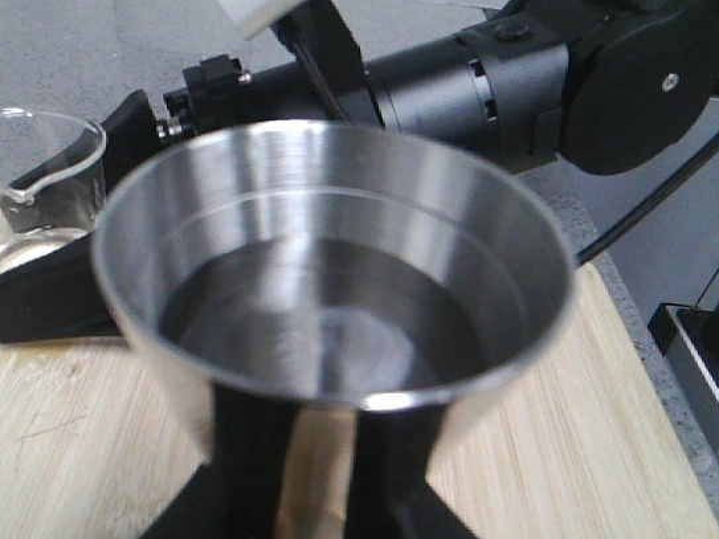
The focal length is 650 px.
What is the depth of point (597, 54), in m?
0.213
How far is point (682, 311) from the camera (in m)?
0.465
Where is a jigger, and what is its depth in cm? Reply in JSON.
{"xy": [331, 290], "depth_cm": 9.2}
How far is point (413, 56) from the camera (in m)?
0.230
